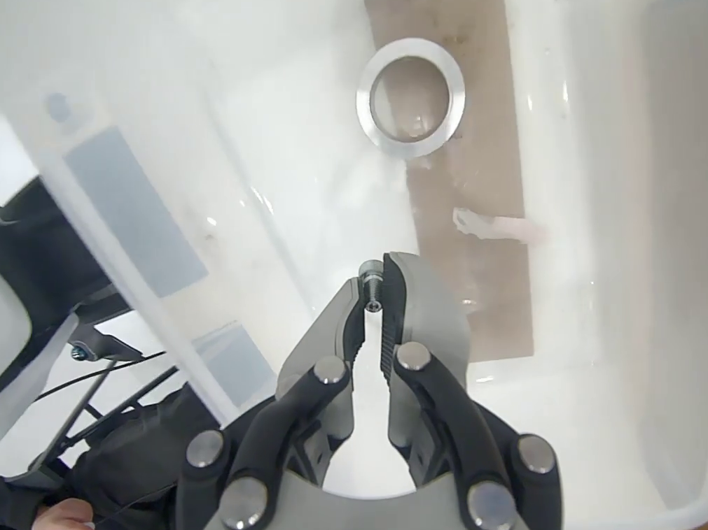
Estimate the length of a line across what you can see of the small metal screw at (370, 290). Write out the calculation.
Real size ≈ 2.0 cm
Edges: (370, 260), (370, 312)
Size in the image = 312 - 260 = 52 px
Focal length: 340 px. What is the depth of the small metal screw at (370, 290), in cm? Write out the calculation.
Distance from the camera = focal length · real size / size in the image = 340 · 2.0 / 52 = 13.1 cm
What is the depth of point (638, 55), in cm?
14.7
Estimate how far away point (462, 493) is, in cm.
6.0
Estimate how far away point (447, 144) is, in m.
0.175
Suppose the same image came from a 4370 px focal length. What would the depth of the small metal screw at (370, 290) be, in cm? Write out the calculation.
Distance from the camera = focal length · real size / size in the image = 4370 · 2.0 / 52 = 168.1 cm
